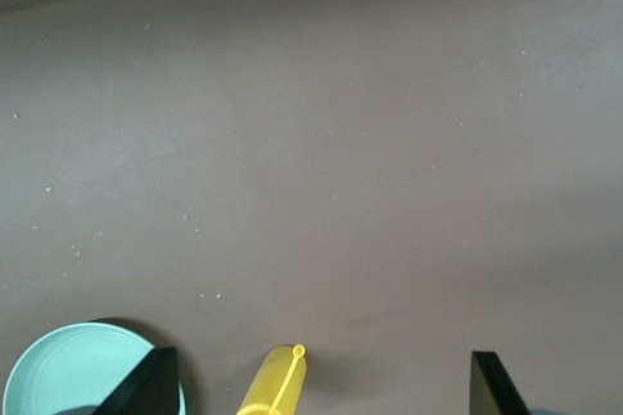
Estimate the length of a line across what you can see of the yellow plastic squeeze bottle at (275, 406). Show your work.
Actual size ≈ 4.3 cm
Edge pixels: (246, 398), (293, 412)
Size in the image = √((293 - 246)² + (412 - 398)²) = 49 px
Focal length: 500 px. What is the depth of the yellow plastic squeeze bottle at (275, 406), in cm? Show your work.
Distance from the camera = focal length × actual size / size in the image = 500 × 4.3 / 49 = 43.9 cm
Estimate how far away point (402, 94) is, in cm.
54.0
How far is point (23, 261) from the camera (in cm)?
55.3
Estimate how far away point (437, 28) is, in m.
0.537
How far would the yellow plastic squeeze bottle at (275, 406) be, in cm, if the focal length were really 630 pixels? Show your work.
Distance from the camera = focal length × actual size / size in the image = 630 × 4.3 / 49 = 55.3 cm
